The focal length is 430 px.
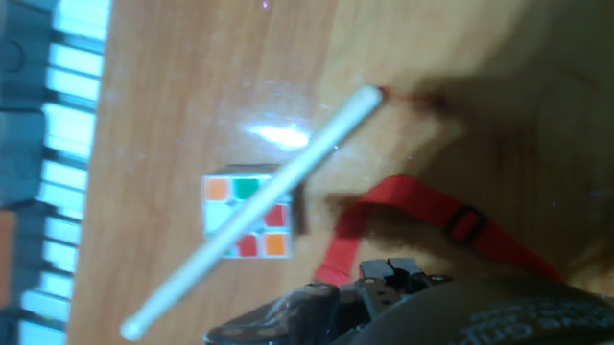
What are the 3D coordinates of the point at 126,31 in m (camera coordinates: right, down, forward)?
(-0.140, -0.108, 0.326)

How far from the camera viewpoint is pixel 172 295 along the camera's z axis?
0.272 m

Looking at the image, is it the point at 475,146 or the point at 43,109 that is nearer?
the point at 475,146

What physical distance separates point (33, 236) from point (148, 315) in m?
0.139

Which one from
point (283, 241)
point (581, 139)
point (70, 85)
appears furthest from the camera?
point (70, 85)

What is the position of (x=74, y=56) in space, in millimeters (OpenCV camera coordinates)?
(-182, -91, 333)

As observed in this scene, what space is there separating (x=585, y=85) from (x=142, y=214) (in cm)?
34.2

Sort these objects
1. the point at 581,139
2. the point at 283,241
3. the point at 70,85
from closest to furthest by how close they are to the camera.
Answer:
the point at 283,241
the point at 581,139
the point at 70,85

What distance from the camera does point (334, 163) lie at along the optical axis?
1.073 feet

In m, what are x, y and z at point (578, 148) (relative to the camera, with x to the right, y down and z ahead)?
(0.190, -0.020, 0.313)

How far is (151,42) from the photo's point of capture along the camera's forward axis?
325 millimetres

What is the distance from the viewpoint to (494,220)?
32.3 cm

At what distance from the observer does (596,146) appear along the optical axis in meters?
0.312

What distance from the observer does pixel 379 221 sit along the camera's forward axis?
329 millimetres

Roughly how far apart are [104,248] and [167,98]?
0.430 ft

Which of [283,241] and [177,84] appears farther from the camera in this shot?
[177,84]

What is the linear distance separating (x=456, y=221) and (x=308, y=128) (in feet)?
0.421

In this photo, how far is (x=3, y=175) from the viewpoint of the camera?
1.007 feet

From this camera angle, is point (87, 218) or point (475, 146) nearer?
point (475, 146)

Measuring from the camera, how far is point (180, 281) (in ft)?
0.886

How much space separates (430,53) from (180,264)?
24.9cm

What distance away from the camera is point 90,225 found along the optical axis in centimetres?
34.7

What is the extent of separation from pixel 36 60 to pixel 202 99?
125mm
